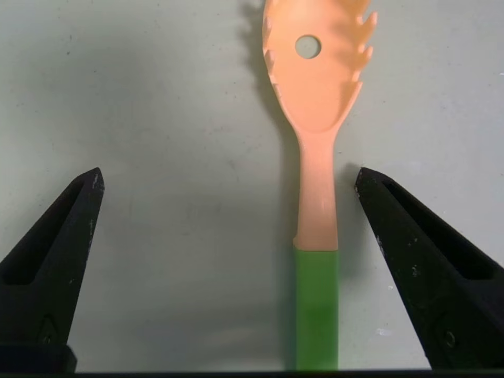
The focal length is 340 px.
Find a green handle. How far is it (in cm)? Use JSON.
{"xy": [316, 263], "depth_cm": 12.1}
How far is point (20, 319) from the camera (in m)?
0.066
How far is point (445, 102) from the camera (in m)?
0.125
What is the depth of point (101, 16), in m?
0.138
